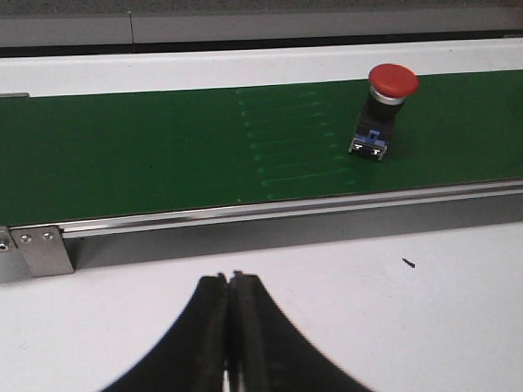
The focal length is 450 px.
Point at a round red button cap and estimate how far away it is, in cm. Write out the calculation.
Location: (395, 80)
Endpoints: (370, 80), (418, 80)
Apparent size = 418 - 370 = 48 px
Actual size ≈ 3.8 cm
Distance = focal length * actual size / apparent size = 450 * 3.8 / 48 = 35.6 cm
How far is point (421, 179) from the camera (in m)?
0.387
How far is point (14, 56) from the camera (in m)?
0.571
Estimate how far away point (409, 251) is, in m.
0.426
